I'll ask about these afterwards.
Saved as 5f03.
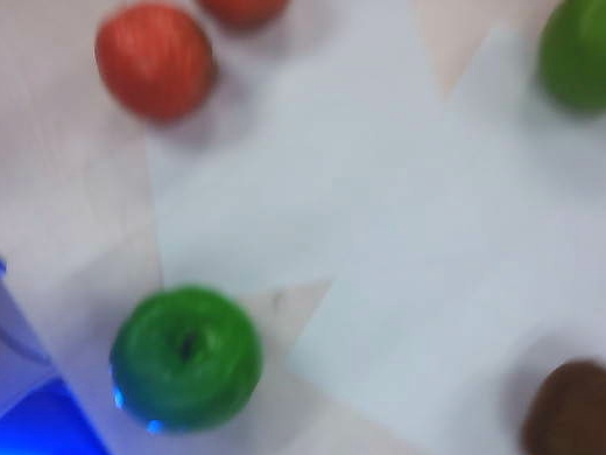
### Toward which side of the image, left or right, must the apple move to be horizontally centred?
right

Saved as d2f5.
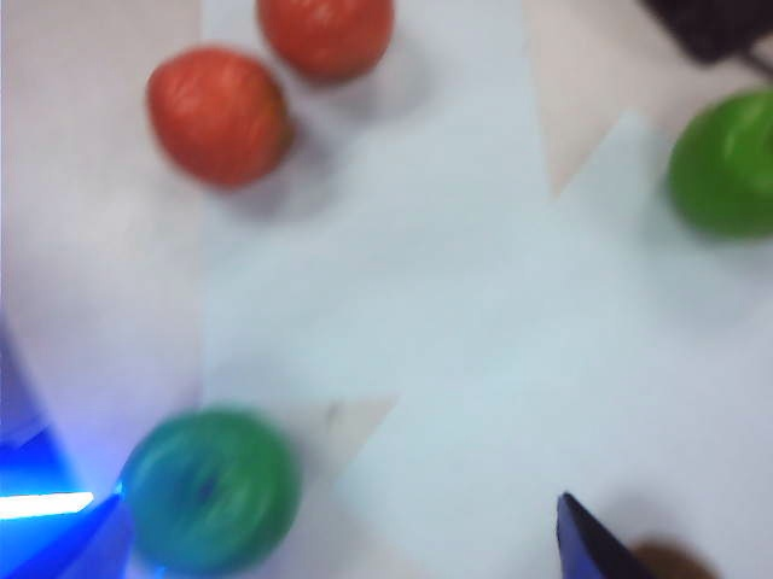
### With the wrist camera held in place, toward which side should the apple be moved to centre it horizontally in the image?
left

